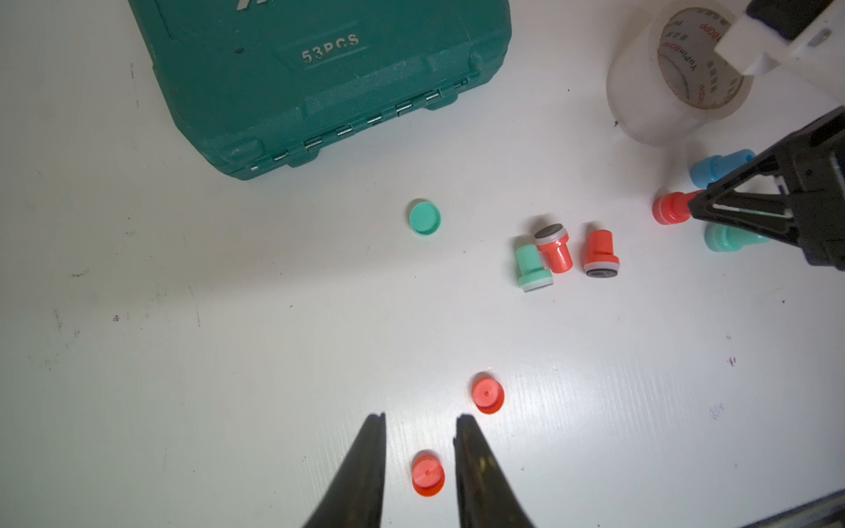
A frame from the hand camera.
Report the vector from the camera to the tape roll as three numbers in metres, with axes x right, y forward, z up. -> 0.198, 0.239, 0.122
